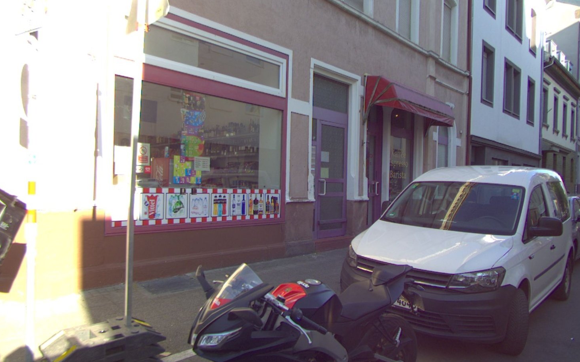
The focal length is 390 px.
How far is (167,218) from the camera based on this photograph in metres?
5.62

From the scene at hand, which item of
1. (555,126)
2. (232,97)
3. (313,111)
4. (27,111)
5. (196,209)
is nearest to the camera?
(27,111)

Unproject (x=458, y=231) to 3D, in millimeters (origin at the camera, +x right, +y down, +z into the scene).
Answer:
(1715, 504, 4176)

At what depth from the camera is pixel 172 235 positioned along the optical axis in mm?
5610

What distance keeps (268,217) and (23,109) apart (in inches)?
160

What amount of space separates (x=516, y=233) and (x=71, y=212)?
485 cm

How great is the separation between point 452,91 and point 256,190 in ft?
29.4

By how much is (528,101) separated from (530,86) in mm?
846

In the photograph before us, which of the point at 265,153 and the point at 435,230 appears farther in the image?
the point at 265,153

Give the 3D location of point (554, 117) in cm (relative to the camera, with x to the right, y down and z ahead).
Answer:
(1489, -345, 2362)

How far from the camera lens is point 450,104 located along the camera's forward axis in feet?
36.3

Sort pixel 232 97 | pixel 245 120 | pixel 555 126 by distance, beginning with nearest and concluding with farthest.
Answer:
pixel 232 97 < pixel 245 120 < pixel 555 126

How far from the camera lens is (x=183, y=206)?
230 inches

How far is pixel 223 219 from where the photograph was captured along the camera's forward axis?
6.29m

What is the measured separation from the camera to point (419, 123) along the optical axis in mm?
11660

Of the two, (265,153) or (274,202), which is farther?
(265,153)

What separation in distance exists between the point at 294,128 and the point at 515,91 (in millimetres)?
15425

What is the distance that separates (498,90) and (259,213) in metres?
13.4

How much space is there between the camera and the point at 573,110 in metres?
27.9

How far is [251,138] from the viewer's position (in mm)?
8263

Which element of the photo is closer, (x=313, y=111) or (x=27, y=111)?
(x=27, y=111)

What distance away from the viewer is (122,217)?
5.13 metres

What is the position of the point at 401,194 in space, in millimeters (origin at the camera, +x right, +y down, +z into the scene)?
(1464, 178, 5340)
